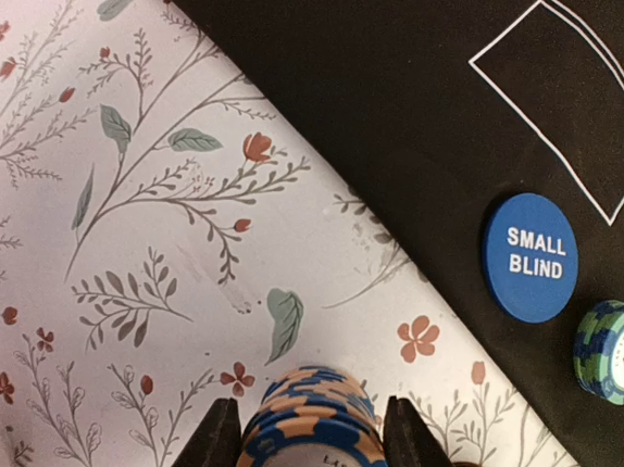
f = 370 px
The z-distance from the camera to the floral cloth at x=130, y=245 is 14 cm.
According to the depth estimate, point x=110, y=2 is 15 cm from the camera.
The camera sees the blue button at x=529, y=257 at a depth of 12 cm.
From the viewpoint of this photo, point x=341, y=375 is 12 cm away.
